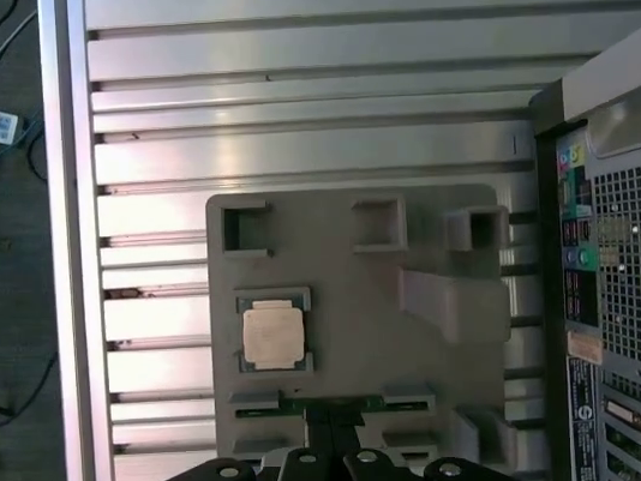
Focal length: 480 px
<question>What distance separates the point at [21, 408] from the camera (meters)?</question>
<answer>It's roughly 1.163 meters from the lens.</answer>
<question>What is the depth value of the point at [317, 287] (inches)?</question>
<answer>It's roughly 14.0 inches from the lens.</answer>
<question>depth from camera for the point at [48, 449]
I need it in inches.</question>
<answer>45.9 inches or so.</answer>
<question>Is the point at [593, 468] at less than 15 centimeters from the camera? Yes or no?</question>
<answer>no</answer>
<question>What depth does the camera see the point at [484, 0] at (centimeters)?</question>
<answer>It's roughly 36.7 centimeters from the lens.</answer>
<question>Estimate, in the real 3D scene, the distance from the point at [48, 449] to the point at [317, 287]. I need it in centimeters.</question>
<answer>I get 117.5 centimeters.</answer>
